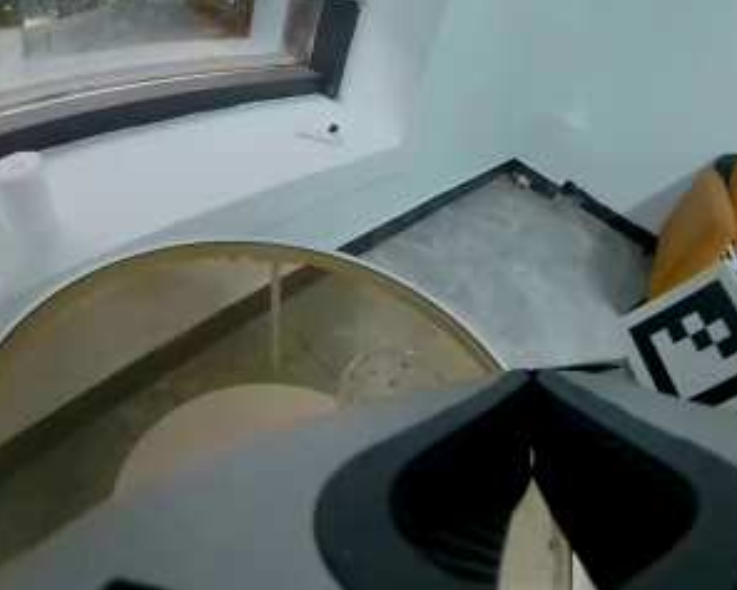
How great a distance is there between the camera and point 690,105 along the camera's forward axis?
985 mm

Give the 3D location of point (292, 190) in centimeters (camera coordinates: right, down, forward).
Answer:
(-15.1, -19.2, 74.3)

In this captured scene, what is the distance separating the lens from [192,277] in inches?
21.12

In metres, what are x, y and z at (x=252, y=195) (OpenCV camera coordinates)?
(-0.206, -0.163, 0.678)

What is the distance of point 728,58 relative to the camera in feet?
2.560

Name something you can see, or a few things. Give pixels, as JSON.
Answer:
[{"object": "white cup", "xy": [11, 207]}]

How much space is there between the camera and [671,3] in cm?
82.3

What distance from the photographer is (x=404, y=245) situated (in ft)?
4.063

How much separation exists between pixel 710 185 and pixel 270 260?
4.614 feet

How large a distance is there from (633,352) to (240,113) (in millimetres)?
904

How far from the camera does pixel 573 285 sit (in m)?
1.231

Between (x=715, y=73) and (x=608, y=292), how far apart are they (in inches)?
40.27

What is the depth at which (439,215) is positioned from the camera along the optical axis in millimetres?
1373

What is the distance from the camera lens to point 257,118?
83.0cm

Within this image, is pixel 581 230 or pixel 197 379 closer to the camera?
pixel 197 379

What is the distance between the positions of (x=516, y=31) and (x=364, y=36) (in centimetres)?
44.5

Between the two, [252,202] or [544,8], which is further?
[544,8]
